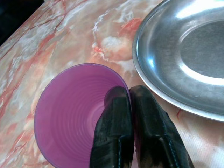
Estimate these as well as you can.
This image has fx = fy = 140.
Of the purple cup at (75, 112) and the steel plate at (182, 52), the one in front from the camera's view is the purple cup.
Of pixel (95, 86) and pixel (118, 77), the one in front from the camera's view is pixel (118, 77).
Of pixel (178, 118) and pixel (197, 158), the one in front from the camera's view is pixel (197, 158).
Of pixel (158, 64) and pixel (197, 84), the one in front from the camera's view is pixel (197, 84).
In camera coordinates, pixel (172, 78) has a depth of seventeen centimetres.
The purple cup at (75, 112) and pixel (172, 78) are twelve centimetres apart.
